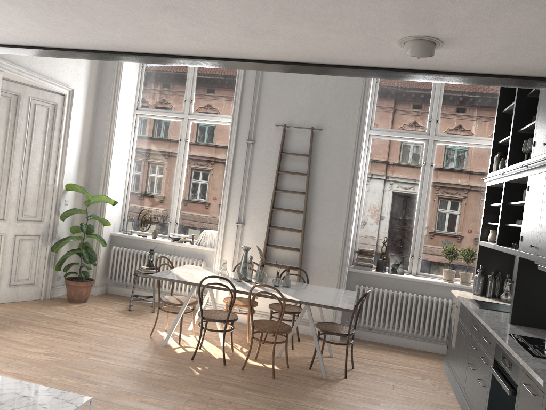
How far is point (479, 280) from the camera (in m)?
5.473
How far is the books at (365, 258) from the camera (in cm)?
659.8
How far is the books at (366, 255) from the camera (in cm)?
659.5
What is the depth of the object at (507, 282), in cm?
537.8
